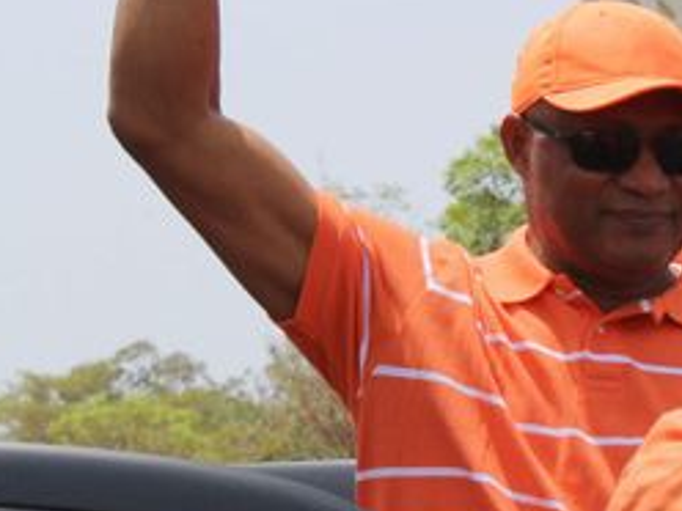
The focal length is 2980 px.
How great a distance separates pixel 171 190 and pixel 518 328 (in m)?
0.47

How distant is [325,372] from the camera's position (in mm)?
3826

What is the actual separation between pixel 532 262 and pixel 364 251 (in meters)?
0.26

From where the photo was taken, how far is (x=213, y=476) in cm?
329

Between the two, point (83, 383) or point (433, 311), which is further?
point (83, 383)

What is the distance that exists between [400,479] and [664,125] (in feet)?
1.95

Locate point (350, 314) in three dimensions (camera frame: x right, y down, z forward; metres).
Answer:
(0.01, 0.07, 3.75)

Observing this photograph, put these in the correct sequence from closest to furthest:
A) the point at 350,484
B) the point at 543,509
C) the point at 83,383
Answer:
the point at 543,509, the point at 350,484, the point at 83,383

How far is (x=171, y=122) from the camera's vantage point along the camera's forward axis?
12.0ft

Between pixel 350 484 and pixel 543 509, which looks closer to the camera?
pixel 543 509

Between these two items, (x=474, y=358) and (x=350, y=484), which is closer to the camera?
(x=474, y=358)

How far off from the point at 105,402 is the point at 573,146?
23.5 metres

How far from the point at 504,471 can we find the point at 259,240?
43 centimetres

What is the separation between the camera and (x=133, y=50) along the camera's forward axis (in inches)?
144

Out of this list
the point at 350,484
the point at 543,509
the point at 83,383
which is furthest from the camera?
the point at 83,383

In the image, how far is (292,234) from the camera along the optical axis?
147 inches

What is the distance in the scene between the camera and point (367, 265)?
3.75 m

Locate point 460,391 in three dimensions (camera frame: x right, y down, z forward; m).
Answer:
(0.15, 0.17, 3.65)

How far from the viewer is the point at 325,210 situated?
375cm

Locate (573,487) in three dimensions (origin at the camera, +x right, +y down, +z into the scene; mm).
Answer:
(278, 278, 3573)

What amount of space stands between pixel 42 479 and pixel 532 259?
35.3 inches

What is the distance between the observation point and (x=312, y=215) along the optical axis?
3.74 m

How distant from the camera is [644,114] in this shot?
382 centimetres
